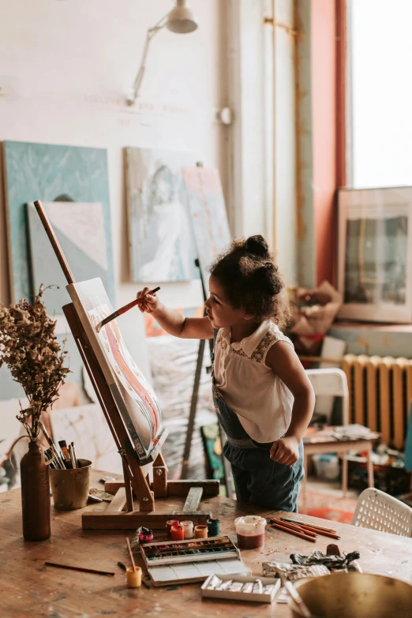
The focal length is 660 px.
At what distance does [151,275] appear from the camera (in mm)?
3691

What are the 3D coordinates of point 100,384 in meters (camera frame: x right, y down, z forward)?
(-0.29, 0.21, 1.83)

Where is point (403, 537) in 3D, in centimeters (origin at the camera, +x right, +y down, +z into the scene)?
(52, 60, 174)

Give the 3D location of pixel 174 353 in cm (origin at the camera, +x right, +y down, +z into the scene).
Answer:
(-18, 25, 378)

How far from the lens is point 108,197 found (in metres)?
3.43

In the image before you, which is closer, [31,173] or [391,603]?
[391,603]

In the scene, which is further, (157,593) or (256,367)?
(256,367)

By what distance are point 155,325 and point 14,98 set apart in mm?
1390

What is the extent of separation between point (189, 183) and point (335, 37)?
204 cm

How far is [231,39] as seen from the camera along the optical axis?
4.22 metres

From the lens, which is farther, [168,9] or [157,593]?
[168,9]

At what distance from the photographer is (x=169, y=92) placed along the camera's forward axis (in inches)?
151

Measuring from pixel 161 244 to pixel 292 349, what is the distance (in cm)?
187

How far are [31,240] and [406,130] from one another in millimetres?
2881

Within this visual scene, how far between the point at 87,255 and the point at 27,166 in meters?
0.52

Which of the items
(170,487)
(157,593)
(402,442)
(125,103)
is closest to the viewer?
(157,593)

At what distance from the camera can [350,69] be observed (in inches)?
193

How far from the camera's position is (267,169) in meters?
4.49

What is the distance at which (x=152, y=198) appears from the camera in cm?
369

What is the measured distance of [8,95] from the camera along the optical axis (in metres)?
3.00

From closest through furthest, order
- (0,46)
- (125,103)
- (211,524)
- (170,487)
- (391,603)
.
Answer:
(391,603) → (211,524) → (170,487) → (0,46) → (125,103)

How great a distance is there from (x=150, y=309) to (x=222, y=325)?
322 mm

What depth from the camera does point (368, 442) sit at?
3756 millimetres
